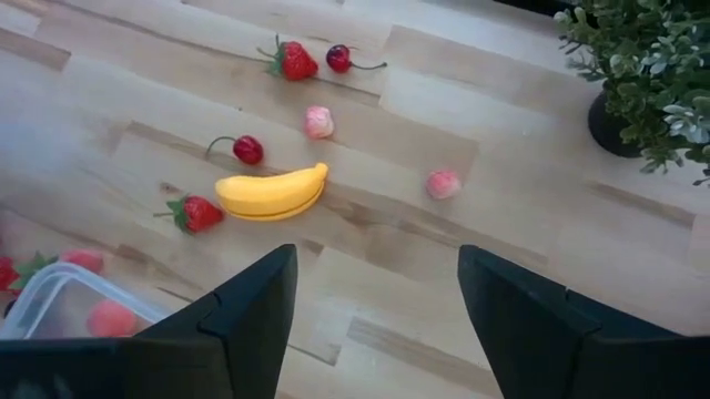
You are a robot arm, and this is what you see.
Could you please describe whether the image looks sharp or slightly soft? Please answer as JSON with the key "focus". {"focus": "slightly soft"}
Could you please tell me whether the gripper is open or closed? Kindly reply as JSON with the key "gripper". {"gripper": "open"}
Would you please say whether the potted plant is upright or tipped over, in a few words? Standing upright.
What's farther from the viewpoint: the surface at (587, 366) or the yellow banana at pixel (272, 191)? The yellow banana at pixel (272, 191) is farther.
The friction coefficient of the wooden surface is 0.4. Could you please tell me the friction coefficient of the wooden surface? The friction coefficient of the wooden surface is 0.4.
